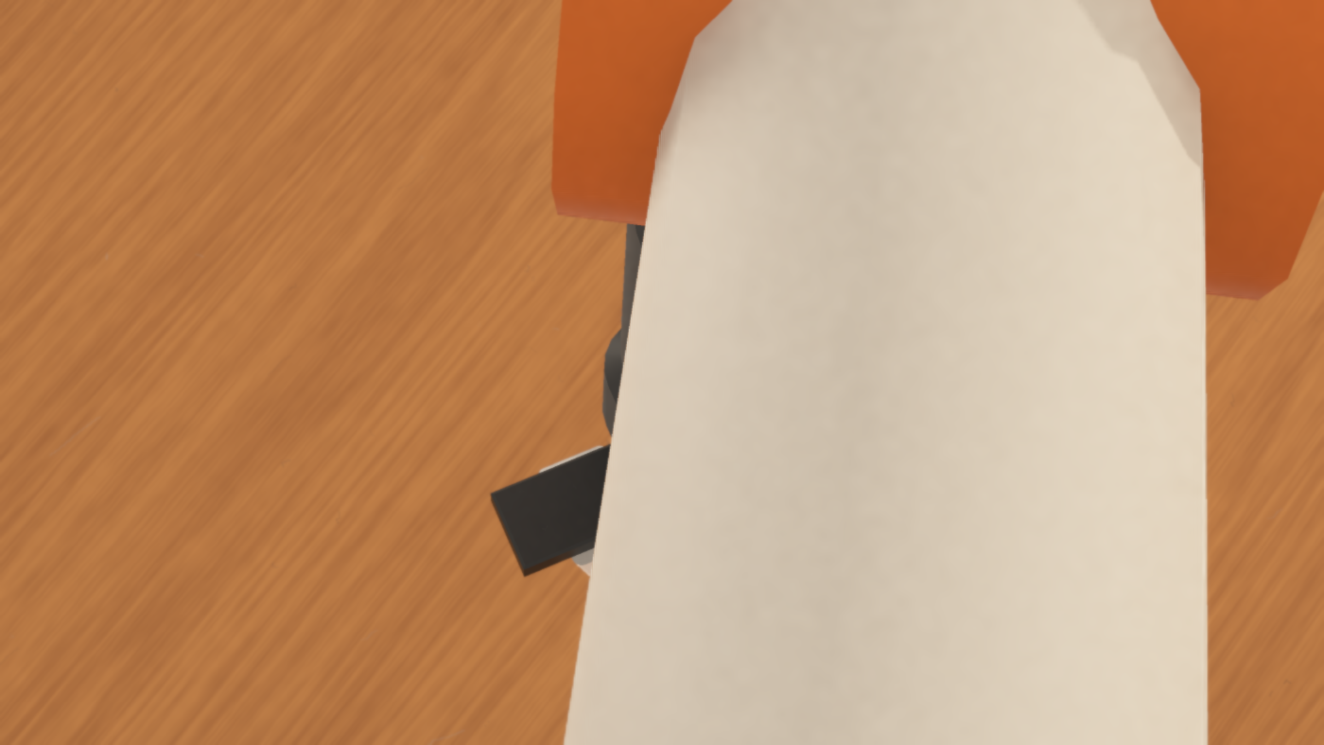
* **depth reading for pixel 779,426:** 9.5 inches
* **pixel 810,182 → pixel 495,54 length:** 57.4 inches
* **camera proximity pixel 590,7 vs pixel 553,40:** Pixel 590,7
